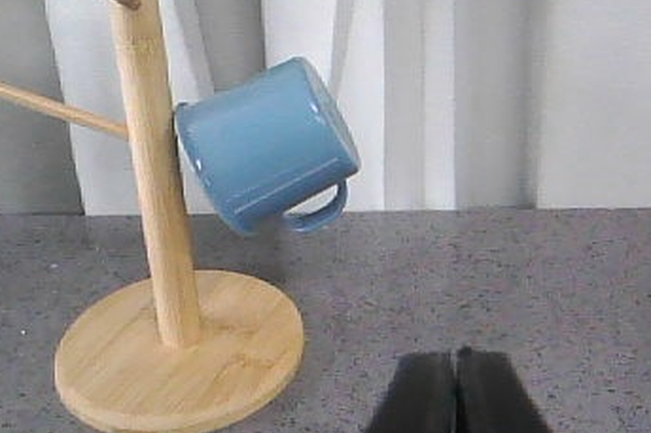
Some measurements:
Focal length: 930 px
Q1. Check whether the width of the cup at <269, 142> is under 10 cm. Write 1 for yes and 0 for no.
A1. 1

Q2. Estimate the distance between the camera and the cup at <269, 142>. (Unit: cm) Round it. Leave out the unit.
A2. 45

